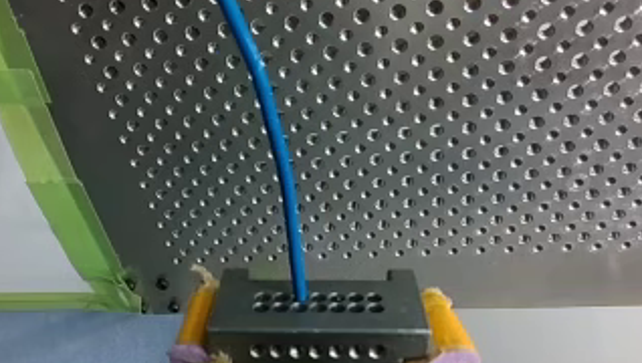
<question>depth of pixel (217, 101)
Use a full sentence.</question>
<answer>Looking through the camera, pixel (217, 101) is about 39.3 centimeters away.</answer>
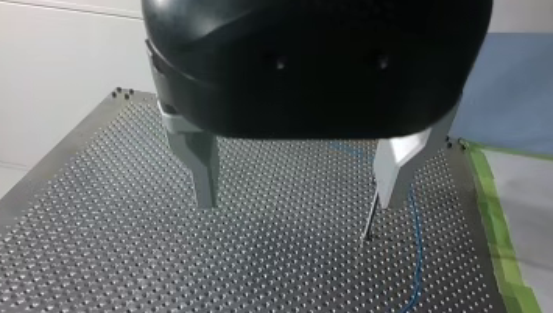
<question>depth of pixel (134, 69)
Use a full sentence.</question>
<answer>Looking through the camera, pixel (134, 69) is about 161.9 centimeters away.</answer>
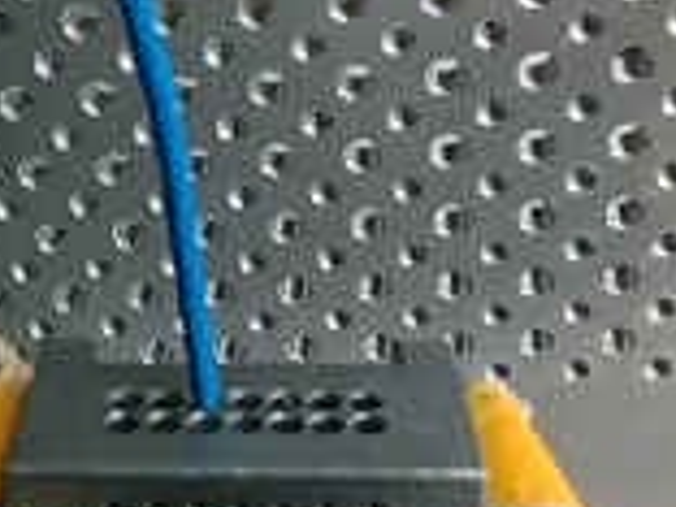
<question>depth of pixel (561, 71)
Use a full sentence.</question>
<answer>Looking through the camera, pixel (561, 71) is about 29.3 centimeters away.</answer>
